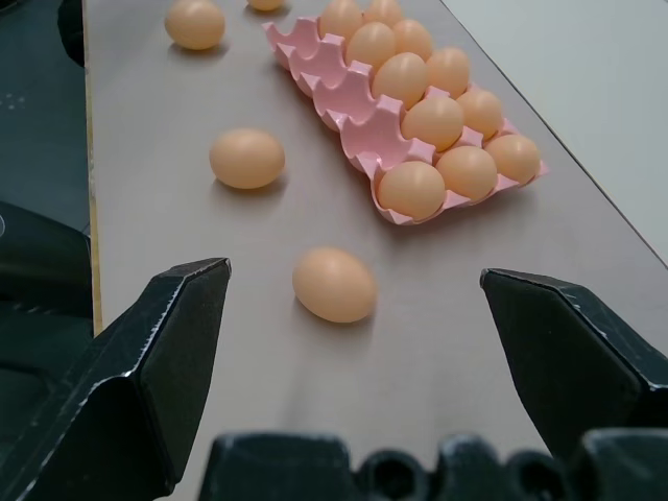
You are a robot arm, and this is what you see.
What's the range from the camera to the spot at pixel (500,305), in cm? Round it. Write numbers in words.
Answer: nine centimetres
Give the depth of the spot at pixel (168,78) relative to the camera. (Unit: cm) Round it. Write numbers in words.
Answer: thirty-three centimetres
Which of these is closer to the viewer: the spot at pixel (644,361) or the spot at pixel (51,268)?
Answer: the spot at pixel (644,361)
Which has the larger distance to the camera, the spot at pixel (503,307) or the spot at pixel (235,37)?
Answer: the spot at pixel (235,37)
Give the 3D distance separating the spot at pixel (235,37) and the spot at pixel (118,228). (Unit: cm) Round it. Write numbers in words.
Answer: twenty-three centimetres
